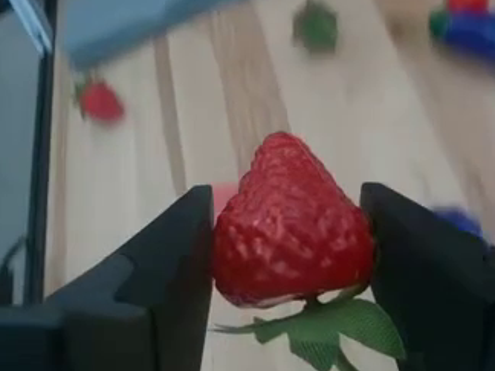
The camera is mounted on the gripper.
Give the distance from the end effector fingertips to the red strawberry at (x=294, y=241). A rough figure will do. 19 mm
